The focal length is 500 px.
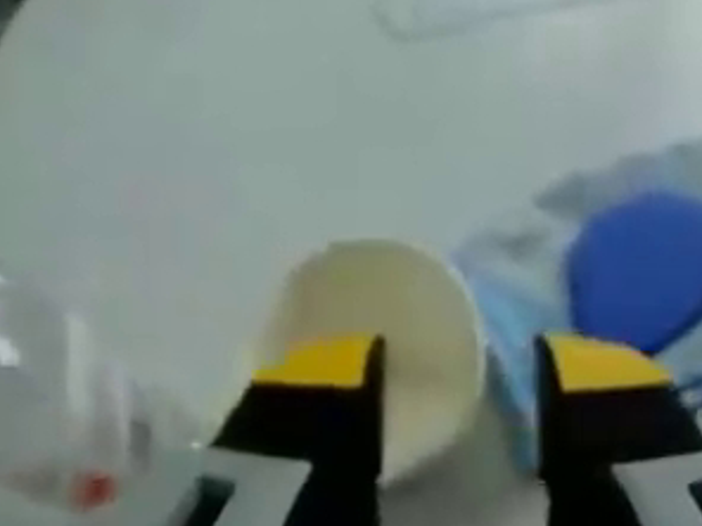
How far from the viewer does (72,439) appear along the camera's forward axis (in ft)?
0.349

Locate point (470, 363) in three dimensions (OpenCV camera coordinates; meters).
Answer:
(0.029, 0.026, 0.122)

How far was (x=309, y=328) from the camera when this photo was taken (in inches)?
5.61

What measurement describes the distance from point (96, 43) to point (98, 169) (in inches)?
7.72

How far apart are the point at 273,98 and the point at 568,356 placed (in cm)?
28.1

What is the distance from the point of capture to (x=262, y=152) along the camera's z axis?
0.984 ft

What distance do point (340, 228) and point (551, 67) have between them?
0.192 metres

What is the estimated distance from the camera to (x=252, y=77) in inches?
13.67

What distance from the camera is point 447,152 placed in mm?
279

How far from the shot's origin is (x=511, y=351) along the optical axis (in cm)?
19.0

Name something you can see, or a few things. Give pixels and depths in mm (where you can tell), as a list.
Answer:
- clear plastic bottle [5, 394]
- cream paper cup [385, 321]: 137 mm
- white table [385, 24]: 367 mm

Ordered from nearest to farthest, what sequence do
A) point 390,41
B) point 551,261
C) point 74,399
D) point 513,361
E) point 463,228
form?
1. point 74,399
2. point 513,361
3. point 551,261
4. point 463,228
5. point 390,41

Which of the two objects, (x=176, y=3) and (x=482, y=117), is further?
(x=176, y=3)

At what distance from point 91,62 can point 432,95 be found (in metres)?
0.321

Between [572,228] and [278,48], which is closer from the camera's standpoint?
[572,228]

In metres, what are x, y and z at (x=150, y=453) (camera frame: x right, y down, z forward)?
(-0.061, 0.060, 0.137)

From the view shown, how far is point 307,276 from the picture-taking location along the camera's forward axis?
0.144 m

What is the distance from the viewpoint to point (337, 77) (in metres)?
0.334
